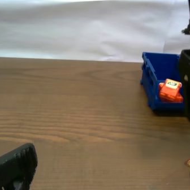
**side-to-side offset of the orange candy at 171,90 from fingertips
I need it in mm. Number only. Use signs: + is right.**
91

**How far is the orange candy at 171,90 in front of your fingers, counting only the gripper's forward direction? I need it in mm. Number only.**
291

